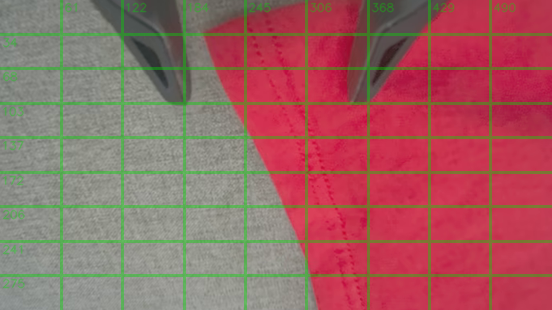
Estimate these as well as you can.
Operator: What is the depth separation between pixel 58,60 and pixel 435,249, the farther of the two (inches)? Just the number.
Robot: 1.2
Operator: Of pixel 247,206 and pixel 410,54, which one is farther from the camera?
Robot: pixel 247,206
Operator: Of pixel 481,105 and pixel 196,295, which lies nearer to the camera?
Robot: pixel 481,105
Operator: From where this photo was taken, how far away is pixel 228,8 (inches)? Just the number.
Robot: 4.0
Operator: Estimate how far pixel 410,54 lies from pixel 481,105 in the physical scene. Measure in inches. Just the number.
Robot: 1.0
